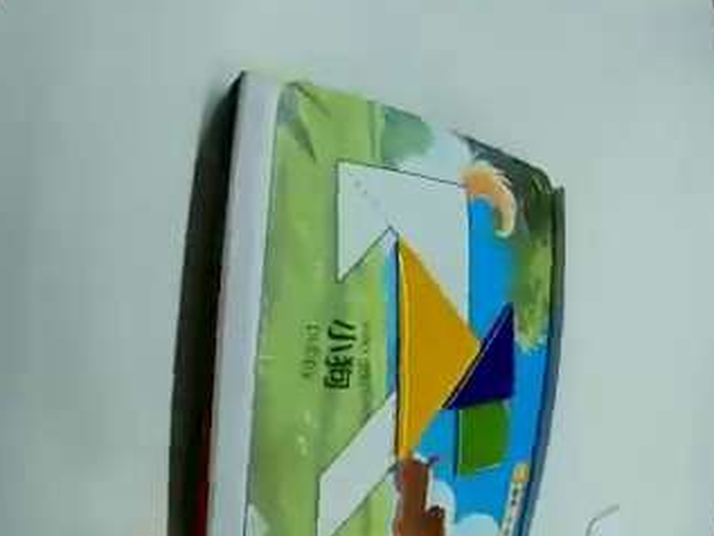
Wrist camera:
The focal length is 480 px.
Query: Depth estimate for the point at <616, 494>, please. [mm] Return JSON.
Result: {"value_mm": 320}
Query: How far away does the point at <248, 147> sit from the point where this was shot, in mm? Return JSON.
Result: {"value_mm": 154}
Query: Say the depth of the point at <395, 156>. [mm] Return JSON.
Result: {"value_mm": 186}
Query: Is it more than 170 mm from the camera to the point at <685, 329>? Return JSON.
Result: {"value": true}
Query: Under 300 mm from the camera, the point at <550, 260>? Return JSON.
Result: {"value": true}
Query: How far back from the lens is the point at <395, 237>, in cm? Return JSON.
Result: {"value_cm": 18.2}
